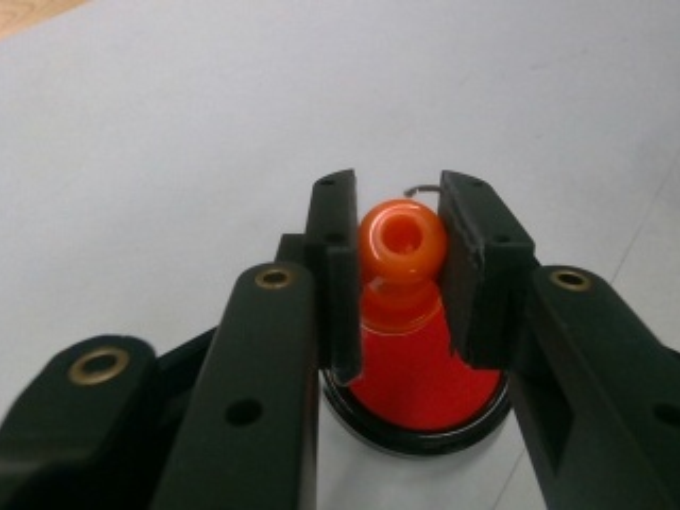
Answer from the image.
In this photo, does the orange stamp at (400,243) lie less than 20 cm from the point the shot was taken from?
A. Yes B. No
A.
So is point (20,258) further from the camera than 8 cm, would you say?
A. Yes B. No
A.
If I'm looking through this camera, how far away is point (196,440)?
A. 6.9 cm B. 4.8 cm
B.
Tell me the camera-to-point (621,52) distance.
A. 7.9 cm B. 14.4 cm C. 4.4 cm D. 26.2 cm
D.
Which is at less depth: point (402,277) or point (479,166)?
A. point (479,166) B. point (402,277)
B.
